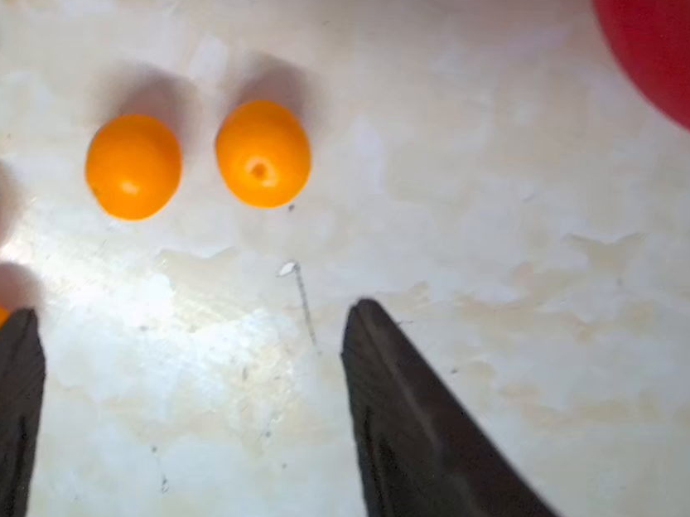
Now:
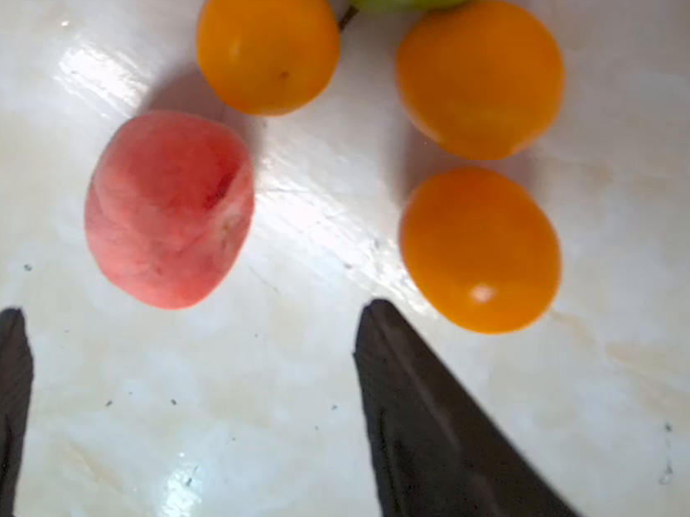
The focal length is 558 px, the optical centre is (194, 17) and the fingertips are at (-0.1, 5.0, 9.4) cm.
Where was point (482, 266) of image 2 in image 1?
out of view
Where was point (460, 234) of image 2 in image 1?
out of view
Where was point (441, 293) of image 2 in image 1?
out of view
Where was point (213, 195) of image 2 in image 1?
out of view
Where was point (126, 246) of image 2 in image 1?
out of view
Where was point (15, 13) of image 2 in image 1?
out of view
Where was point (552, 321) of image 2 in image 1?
[65, 394]
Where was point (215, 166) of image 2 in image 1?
out of view
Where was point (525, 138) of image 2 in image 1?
out of view
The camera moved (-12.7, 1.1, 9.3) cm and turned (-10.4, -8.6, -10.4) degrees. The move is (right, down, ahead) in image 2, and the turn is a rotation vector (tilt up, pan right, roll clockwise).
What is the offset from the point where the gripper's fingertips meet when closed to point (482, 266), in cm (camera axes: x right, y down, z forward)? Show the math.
Match in image 1: out of view, so can't triangulate
Depth by eye ≈ 11.6 cm
Right of the camera ≈ 6.0 cm
Down from the camera ≈ 4.9 cm
From the fingertips = (right, down, depth) − fingertips = (6.0, 4.9, 11.6) − (-0.1, 5.0, 9.4) = (6.1, -0.1, 2.2) cm
Would the fingertips close on that exact spot? no
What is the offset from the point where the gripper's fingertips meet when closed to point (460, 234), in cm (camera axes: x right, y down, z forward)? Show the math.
Match in image 1: out of view, so can't triangulate
Depth by eye ≈ 11.9 cm
Right of the camera ≈ 5.7 cm
Down from the camera ≈ 4.4 cm
From the fingertips = (right, down, depth) − fingertips = (5.7, 4.4, 11.9) − (-0.1, 5.0, 9.4) = (5.8, -0.6, 2.5) cm
Would the fingertips close on that exact spot? no
